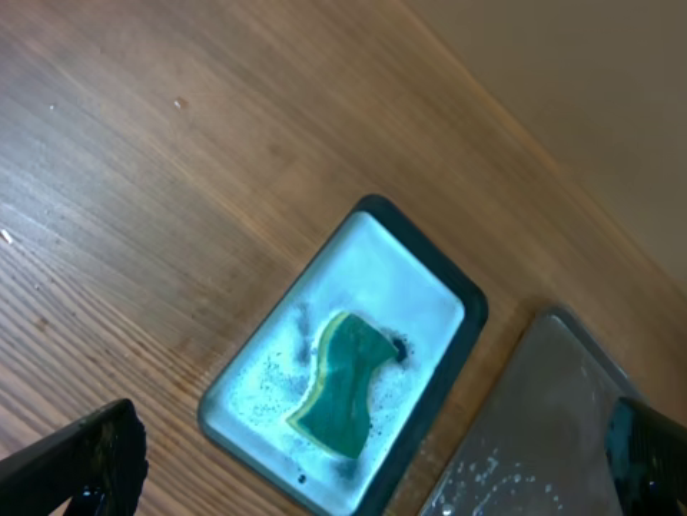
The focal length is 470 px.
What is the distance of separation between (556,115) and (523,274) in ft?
0.722

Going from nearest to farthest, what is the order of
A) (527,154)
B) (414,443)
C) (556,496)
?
(414,443) → (556,496) → (527,154)

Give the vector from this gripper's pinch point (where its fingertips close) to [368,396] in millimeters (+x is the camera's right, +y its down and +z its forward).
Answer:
(18, 97, 343)

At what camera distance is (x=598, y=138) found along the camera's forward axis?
1.922 feet

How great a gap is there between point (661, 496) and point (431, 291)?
429 millimetres

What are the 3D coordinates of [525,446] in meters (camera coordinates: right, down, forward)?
(0.207, 0.214, 0.512)

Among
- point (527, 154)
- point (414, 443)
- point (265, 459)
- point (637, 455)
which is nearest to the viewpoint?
point (637, 455)

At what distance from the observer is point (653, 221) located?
0.635 metres

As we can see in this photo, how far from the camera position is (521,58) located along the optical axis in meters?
0.566

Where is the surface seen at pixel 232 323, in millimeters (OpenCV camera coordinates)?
(-98, 58, 419)

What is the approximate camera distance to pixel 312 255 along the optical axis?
464mm

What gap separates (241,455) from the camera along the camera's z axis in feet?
1.296

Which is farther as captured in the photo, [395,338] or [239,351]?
[395,338]

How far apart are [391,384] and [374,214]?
0.577 feet

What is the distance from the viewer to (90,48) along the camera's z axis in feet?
1.398

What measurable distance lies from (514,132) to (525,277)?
0.670 feet

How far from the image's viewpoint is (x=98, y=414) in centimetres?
8.8

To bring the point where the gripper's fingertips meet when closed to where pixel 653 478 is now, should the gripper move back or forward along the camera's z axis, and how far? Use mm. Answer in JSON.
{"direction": "back", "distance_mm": 20}

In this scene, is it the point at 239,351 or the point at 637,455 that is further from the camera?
the point at 239,351

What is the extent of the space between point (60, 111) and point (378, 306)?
0.329 m

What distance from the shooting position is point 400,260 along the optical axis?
49.5cm

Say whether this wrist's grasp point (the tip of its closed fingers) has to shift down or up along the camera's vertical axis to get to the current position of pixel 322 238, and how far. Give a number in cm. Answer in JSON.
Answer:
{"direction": "up", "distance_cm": 5.3}

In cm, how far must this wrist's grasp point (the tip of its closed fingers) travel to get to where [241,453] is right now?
34.0

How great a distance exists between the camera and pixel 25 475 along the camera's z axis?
69mm

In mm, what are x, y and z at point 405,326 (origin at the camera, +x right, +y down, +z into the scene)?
(65, 71, 480)

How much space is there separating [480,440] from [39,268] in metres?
0.441

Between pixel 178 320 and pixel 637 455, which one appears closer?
pixel 637 455
